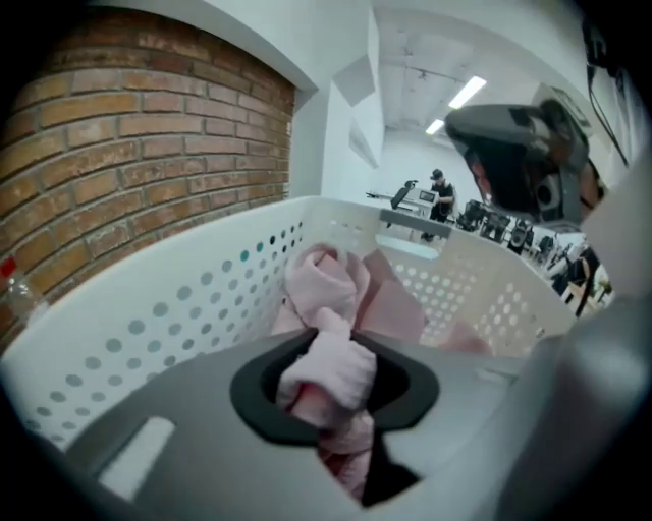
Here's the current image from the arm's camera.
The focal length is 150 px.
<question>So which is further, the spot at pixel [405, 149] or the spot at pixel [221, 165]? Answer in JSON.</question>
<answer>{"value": "spot at pixel [405, 149]"}</answer>
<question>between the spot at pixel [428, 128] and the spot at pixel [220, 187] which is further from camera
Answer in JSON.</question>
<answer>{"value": "spot at pixel [428, 128]"}</answer>
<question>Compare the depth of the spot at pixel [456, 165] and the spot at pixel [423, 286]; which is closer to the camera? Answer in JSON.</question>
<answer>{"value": "spot at pixel [423, 286]"}</answer>
